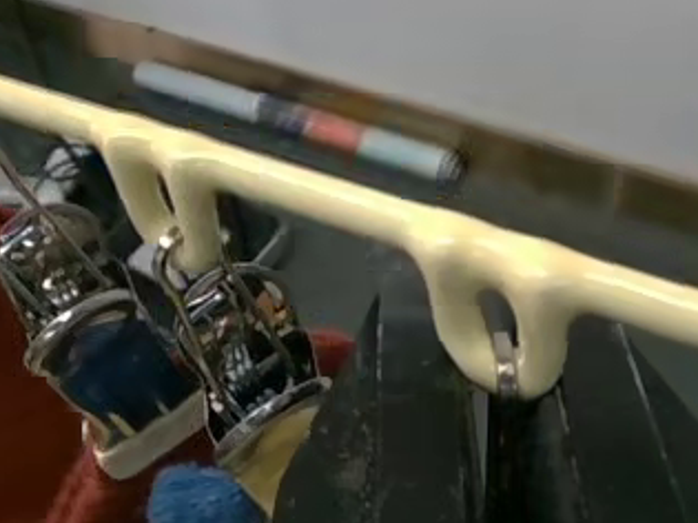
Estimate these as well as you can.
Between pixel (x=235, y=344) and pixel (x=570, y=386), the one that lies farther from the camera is pixel (x=235, y=344).
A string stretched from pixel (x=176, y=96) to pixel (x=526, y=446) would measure 54 inches.
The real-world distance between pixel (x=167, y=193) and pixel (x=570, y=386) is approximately 2 inches.
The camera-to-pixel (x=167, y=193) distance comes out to 4 inches.
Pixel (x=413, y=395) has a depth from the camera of 3 inches.
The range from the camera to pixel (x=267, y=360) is 4 inches.
